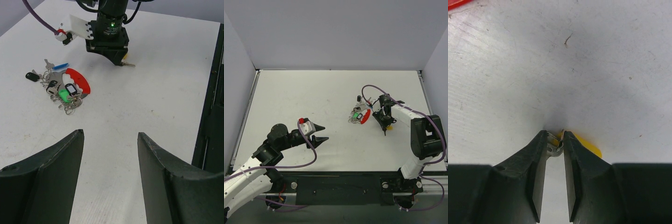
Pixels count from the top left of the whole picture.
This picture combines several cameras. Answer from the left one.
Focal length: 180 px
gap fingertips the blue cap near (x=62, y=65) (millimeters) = 436
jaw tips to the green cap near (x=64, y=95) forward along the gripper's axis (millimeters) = 244
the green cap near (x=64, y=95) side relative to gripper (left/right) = left
